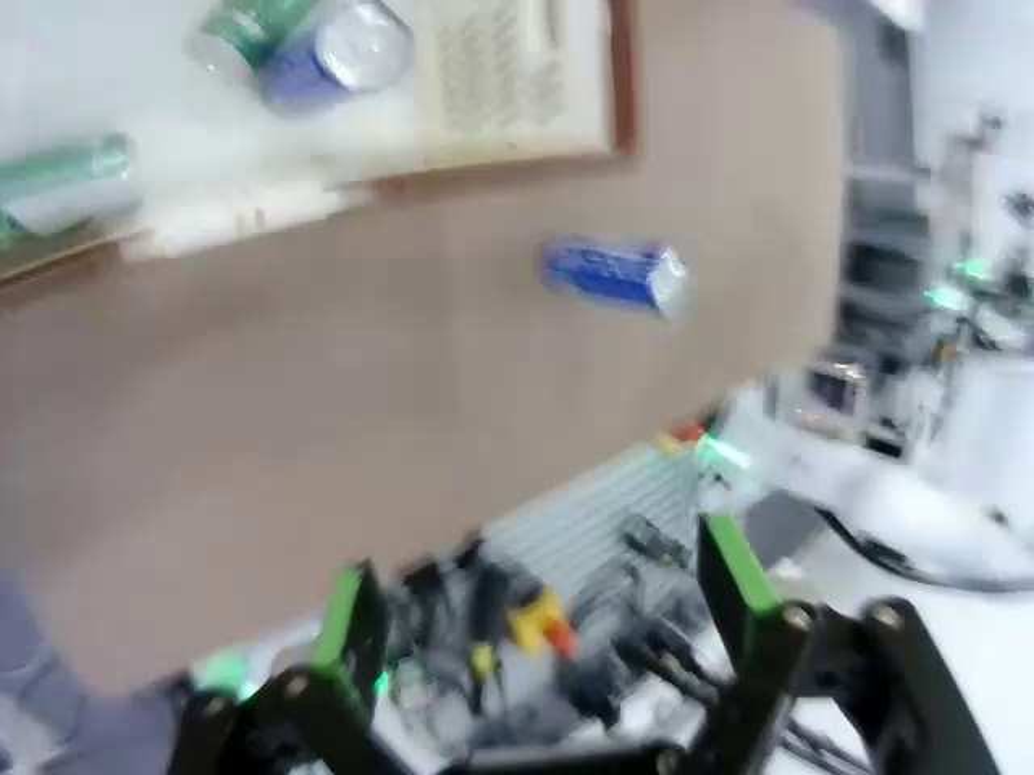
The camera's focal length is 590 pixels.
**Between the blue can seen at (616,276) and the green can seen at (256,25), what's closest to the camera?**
The green can

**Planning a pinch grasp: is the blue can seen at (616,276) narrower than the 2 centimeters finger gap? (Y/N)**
N

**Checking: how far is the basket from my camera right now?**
~26.4 centimeters

